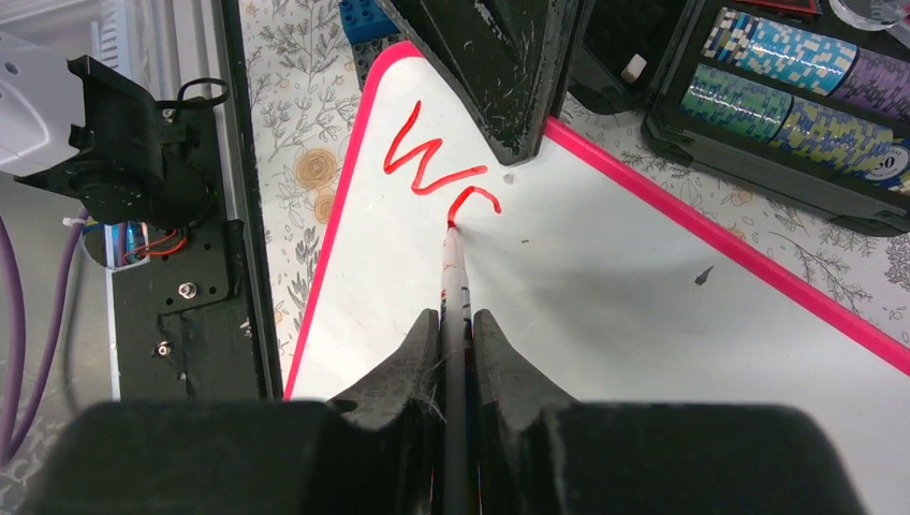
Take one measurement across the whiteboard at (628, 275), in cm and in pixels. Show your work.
Actual size ≈ 20.4 cm
Opposite edges: (331, 217), (863, 321)
Size in the image = √((863 − 331)² + (321 − 217)²) = 542 px
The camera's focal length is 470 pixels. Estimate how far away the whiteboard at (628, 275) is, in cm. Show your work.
Depth = focal length × actual size / size in the image = 470 × 20.4 / 542 = 17.7 cm
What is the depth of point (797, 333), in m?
0.14
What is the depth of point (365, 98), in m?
0.19
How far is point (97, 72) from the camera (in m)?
0.29
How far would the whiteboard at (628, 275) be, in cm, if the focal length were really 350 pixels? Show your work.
Depth = focal length × actual size / size in the image = 350 × 20.4 / 542 = 13.2 cm
